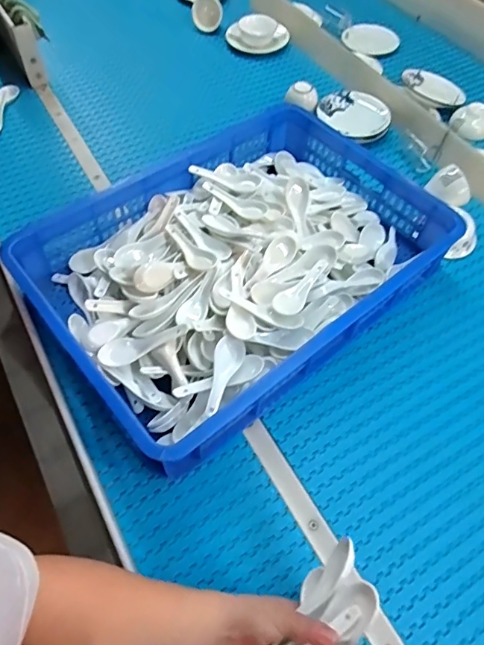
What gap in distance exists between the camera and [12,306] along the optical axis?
2.195 ft

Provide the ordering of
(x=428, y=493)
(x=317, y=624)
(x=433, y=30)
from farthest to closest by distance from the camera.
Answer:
(x=433, y=30) → (x=428, y=493) → (x=317, y=624)

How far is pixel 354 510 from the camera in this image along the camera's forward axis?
0.567m

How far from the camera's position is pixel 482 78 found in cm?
112.3

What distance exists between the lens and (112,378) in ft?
1.984

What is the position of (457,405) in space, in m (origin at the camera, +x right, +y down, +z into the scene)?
(0.307, 0.118, 0.648)

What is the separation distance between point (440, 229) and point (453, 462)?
34.6cm

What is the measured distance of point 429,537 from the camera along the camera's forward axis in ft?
1.814

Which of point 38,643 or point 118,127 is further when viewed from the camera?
point 118,127

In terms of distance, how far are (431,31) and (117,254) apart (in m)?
1.110

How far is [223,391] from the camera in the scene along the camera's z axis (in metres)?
0.579

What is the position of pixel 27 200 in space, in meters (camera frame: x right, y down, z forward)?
(-0.402, -0.229, 0.853)

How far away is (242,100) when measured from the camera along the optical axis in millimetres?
1039

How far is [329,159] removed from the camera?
856 millimetres

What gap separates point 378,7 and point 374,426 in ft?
4.259

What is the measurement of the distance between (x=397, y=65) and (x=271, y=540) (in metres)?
1.151

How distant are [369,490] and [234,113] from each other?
826 millimetres

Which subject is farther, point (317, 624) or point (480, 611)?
point (480, 611)

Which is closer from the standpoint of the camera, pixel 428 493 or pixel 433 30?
pixel 428 493

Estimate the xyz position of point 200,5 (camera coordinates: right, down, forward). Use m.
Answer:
(-0.105, -0.809, 1.180)

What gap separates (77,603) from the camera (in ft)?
1.279

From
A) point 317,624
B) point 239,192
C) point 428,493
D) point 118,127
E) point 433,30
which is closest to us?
point 317,624

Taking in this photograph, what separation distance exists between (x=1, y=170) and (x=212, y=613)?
850 millimetres
